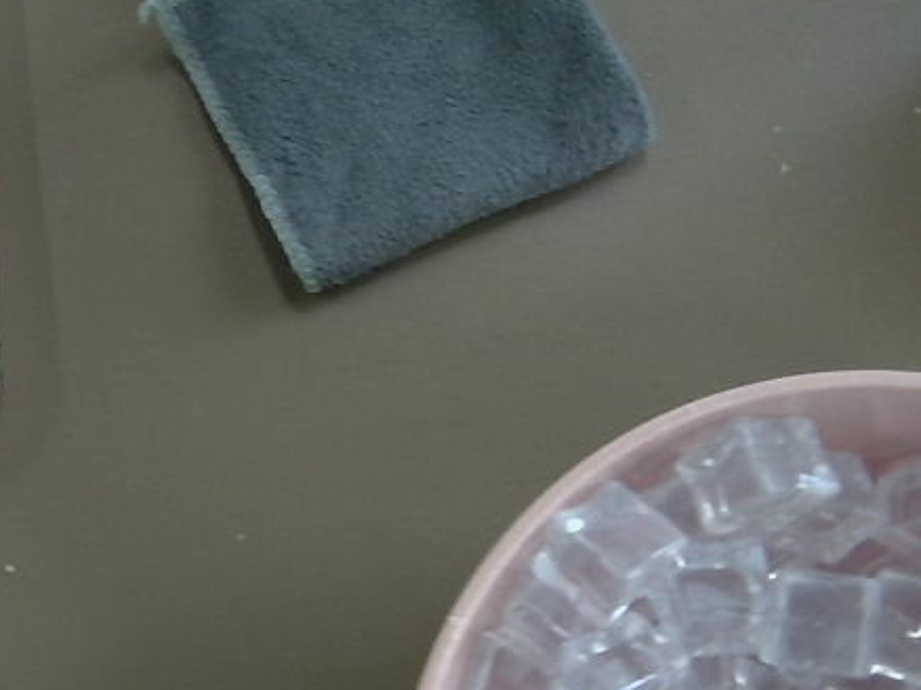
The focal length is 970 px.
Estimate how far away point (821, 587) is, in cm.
25.9
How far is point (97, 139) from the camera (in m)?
0.361
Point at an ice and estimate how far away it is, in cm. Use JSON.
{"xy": [758, 472], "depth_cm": 24.7}
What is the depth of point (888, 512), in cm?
25.5
